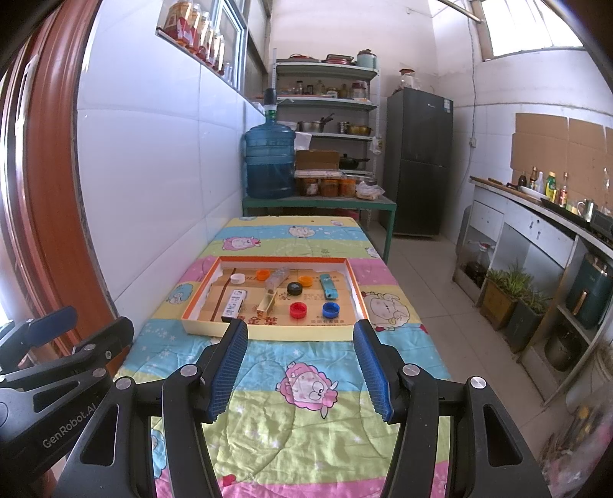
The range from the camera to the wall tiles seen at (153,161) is 38 cm.
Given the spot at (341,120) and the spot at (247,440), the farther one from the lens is the spot at (341,120).
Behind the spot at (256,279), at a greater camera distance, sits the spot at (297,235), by 24 cm.
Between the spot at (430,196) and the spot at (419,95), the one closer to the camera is the spot at (419,95).
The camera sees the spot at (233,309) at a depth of 39 cm.
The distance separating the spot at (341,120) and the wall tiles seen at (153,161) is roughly 229 cm.
